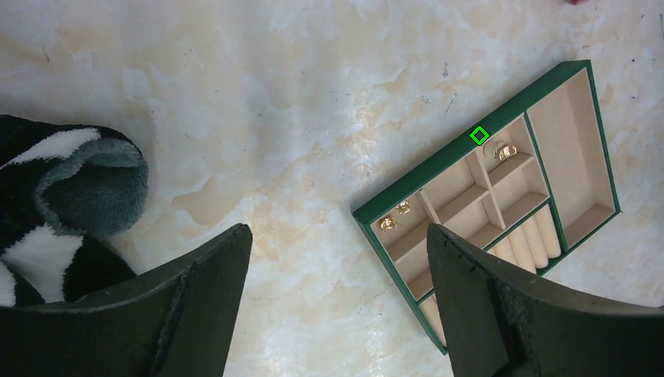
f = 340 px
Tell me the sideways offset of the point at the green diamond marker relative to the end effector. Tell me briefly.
104 millimetres right, more or less.
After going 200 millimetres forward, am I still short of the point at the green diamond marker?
no
